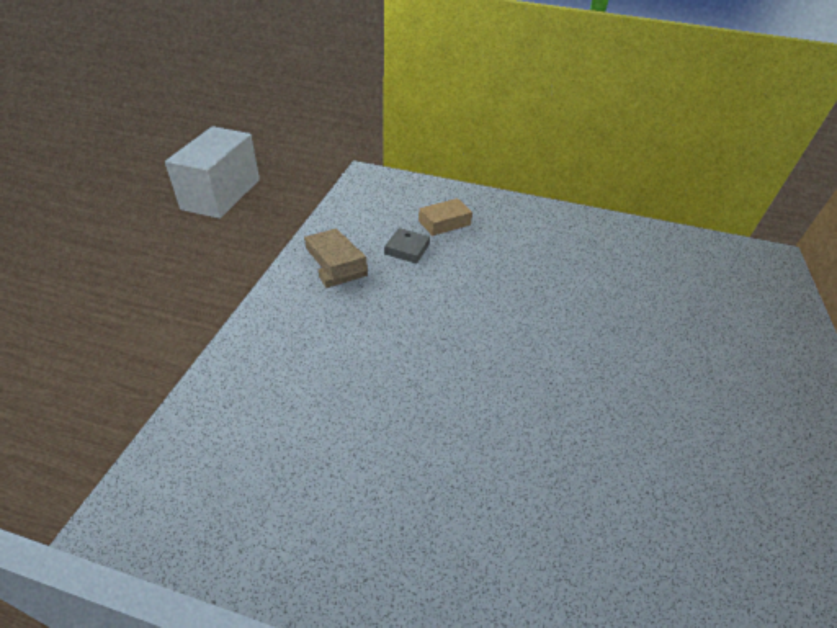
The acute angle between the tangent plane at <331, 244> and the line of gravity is 78°.
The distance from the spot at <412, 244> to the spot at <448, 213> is 0.108 m.
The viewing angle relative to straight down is 45°.
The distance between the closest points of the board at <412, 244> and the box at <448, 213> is 0.026 m.
